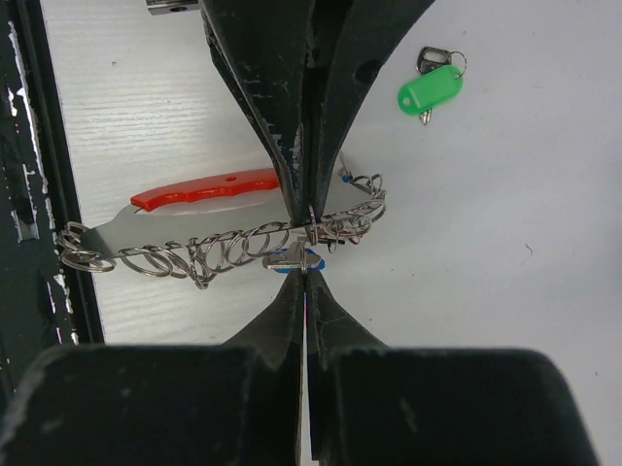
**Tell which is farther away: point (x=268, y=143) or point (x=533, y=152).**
Point (x=533, y=152)

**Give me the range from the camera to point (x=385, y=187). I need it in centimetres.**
26.1 centimeters

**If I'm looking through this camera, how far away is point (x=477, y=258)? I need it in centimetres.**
27.9 centimeters

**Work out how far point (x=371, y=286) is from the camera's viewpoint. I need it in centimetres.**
26.4 centimeters

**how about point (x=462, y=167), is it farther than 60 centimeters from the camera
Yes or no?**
No

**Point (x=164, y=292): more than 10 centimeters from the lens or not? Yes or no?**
Yes

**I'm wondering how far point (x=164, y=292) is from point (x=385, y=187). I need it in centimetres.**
16.0 centimeters

